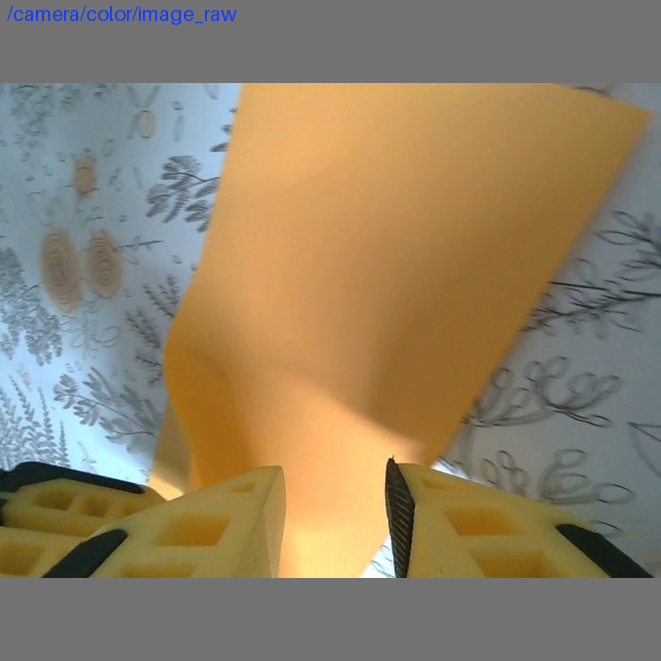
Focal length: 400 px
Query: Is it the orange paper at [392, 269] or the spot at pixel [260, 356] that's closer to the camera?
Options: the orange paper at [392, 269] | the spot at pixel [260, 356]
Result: the orange paper at [392, 269]
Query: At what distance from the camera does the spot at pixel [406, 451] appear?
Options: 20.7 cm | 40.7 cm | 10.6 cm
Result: 10.6 cm
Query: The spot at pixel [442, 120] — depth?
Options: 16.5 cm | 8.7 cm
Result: 8.7 cm
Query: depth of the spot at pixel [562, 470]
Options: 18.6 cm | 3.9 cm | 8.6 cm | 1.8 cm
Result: 8.6 cm
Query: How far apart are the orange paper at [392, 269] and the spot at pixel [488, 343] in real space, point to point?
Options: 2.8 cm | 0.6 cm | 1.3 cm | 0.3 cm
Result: 2.8 cm
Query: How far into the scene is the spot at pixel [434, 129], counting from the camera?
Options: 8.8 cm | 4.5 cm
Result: 8.8 cm
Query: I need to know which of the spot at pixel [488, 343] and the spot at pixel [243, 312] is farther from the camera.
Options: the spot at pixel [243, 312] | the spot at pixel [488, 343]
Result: the spot at pixel [243, 312]
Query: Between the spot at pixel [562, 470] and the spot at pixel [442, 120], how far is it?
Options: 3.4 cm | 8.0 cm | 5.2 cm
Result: 8.0 cm
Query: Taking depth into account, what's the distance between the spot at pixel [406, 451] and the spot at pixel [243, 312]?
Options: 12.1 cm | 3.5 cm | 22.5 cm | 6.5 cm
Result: 6.5 cm
